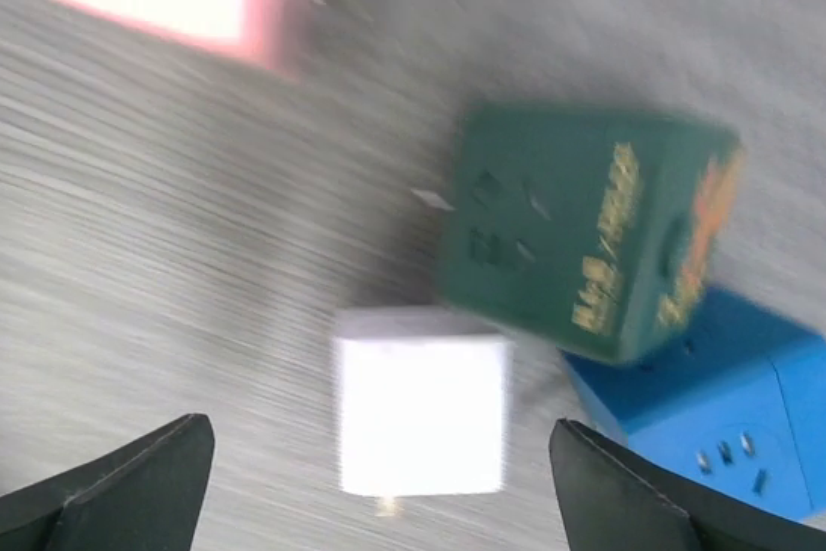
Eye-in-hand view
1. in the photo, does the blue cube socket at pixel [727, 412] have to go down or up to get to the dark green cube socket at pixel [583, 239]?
up
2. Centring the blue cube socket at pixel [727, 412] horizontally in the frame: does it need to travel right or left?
left
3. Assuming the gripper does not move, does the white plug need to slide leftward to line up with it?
yes
